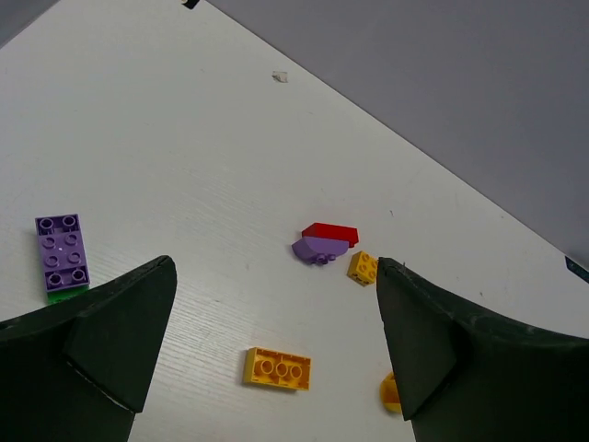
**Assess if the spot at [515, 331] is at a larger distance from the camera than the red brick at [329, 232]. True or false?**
False.

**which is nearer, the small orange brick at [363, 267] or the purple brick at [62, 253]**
The purple brick.

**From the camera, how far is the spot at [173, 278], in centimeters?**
15.0 centimeters.

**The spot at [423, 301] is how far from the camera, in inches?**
3.8 inches.

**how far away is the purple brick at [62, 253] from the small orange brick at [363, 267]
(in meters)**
0.326 meters.

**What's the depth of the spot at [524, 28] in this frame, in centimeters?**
45.6 centimeters.

